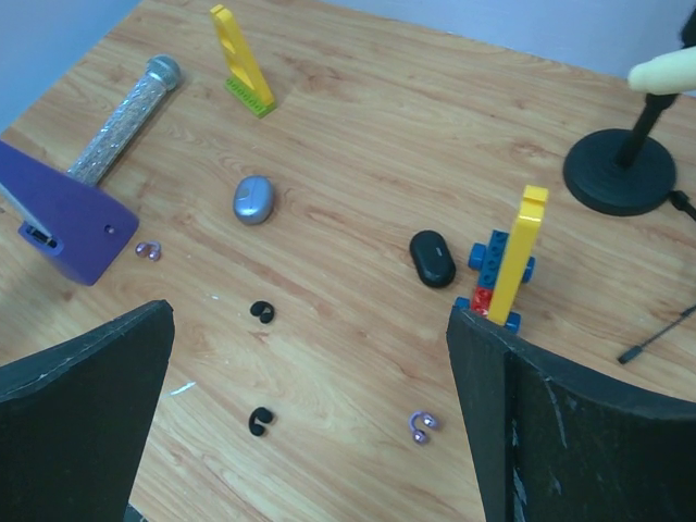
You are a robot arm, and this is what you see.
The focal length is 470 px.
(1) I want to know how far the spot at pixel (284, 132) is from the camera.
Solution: Estimated at 631 mm.
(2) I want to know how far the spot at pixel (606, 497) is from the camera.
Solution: Estimated at 68 mm.
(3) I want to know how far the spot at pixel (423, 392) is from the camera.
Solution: Estimated at 450 mm.
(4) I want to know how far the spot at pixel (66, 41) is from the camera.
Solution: Estimated at 811 mm.
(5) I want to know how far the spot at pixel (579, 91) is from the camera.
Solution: Estimated at 584 mm.
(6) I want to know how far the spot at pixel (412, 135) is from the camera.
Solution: Estimated at 594 mm.
